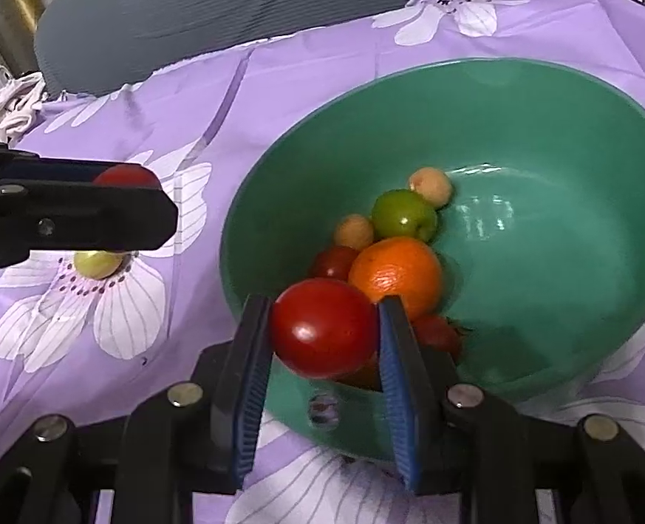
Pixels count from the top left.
Measured from the camera, the spot at pixel 452,385 is nine centimetres away.
The spot at pixel 27,38 has a depth from the camera of one hundred five centimetres.
Relative to the camera, the spot at pixel 545,105 sits at a depth of twenty-two centimetres.
A string stretched from the spot at pixel 526,251 to the spot at pixel 27,38 would measure one hundred forty-six centimetres.
